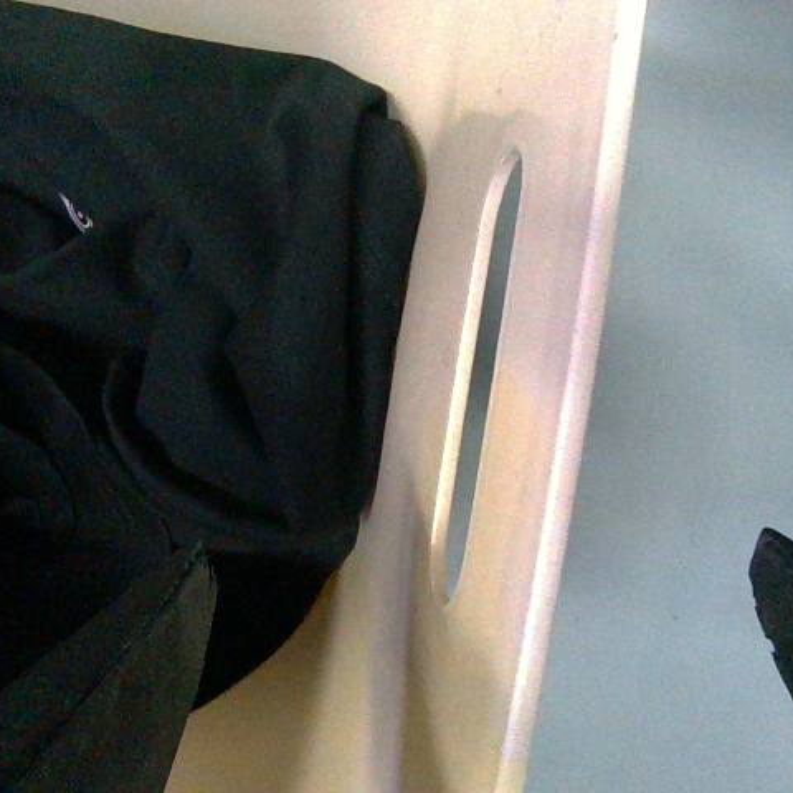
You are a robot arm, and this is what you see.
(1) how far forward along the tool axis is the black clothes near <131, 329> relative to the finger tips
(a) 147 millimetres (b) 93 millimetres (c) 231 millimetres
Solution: (a) 147 millimetres
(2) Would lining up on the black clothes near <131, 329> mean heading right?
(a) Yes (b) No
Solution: (b) No
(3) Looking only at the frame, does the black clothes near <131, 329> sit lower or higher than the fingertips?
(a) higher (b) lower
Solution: (a) higher
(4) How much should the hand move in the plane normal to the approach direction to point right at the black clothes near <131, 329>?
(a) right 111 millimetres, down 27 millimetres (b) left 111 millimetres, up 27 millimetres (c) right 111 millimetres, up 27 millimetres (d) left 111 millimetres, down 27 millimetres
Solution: (d) left 111 millimetres, down 27 millimetres
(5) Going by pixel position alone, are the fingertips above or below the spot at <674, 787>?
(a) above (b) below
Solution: (a) above
